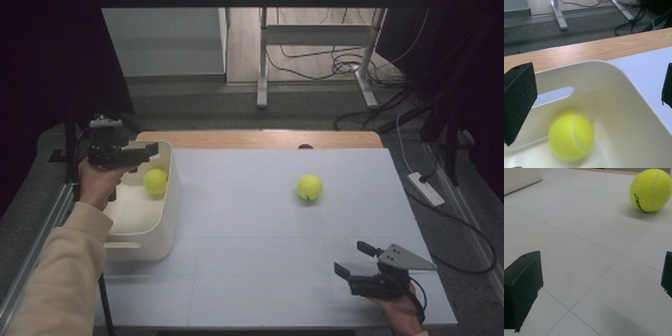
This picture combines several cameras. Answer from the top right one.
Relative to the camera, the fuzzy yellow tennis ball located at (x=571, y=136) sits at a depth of 0.216 m.
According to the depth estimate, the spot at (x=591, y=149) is 0.251 m from the camera.
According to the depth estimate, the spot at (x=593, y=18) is 1.692 m from the camera.
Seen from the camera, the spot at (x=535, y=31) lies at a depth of 1.447 m.
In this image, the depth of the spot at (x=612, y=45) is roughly 0.446 m.
